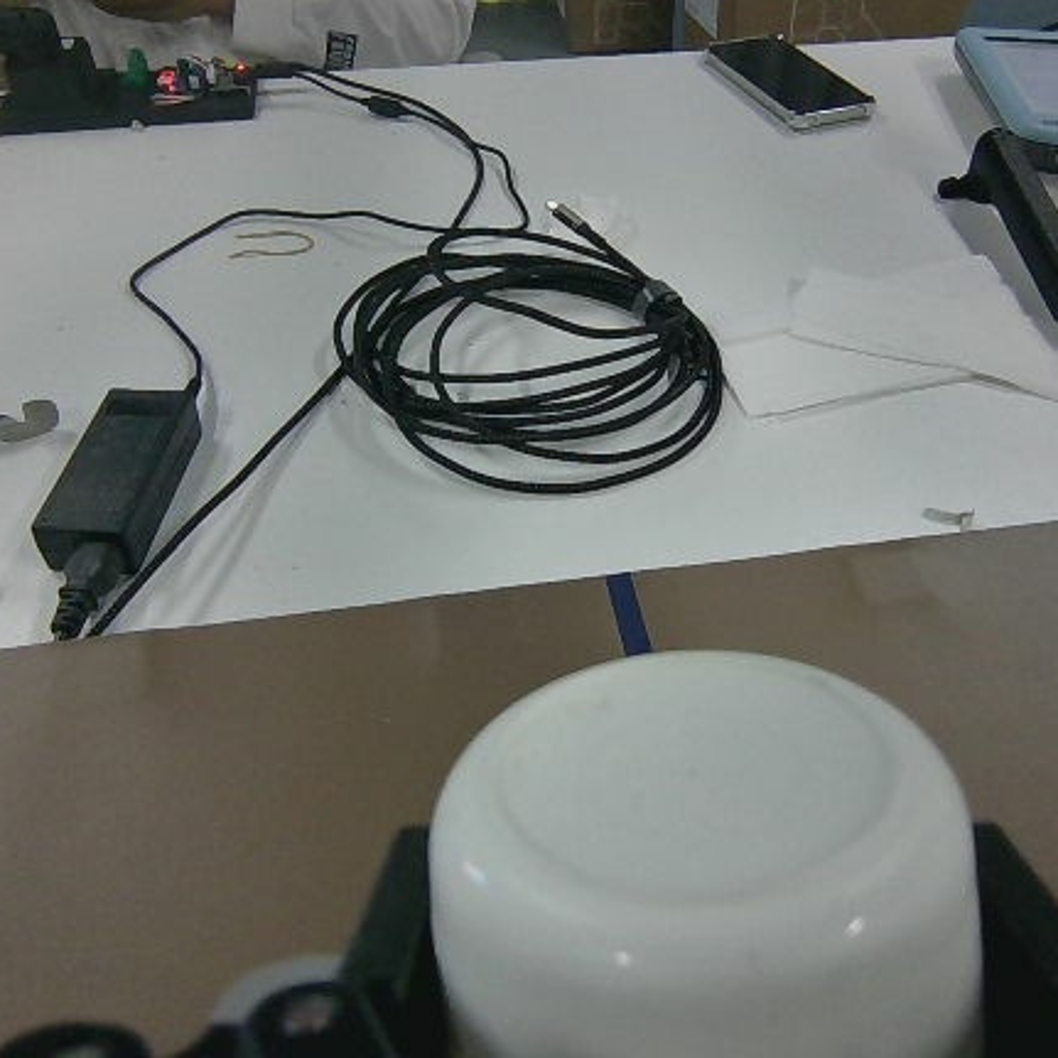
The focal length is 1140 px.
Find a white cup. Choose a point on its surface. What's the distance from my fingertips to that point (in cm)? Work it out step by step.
Where the fingertips would meet: at (695, 879), depth ~ 16.0 cm
White cup: at (700, 855), depth ~ 11.1 cm
Ahead = object depth - fingertip depth = 11.1 - 16.0 = -4.9 cm
Right of the fingertips ~ -0.3 cm
Down from the fingertips ~ -2.0 cm
Distance = sqrt(ahead**2 + right**2 + down**2) = sqrt((-4.9)**2 + (-0.3)**2 + (-2.0)**2) = 5.3 cm
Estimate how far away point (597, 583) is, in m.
0.443
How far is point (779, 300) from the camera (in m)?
0.726
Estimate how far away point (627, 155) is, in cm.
87.3
